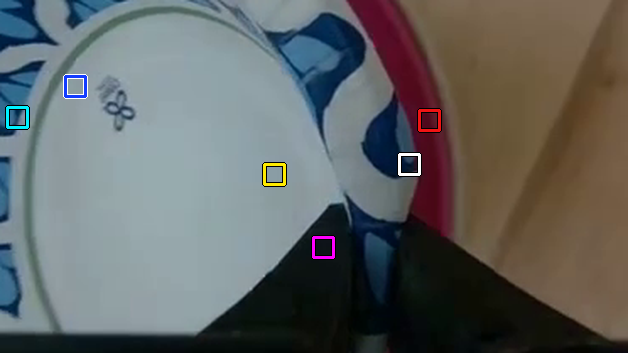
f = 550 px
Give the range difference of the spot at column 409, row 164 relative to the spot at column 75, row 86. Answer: -72 mm
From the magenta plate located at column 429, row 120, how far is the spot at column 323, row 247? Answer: 61 mm
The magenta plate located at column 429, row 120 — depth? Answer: 135 mm
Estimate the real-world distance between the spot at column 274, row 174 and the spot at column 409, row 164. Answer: 59 mm
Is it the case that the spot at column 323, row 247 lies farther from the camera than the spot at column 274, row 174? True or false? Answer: False
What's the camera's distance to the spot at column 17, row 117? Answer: 168 mm
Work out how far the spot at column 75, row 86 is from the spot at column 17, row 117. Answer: 22 mm
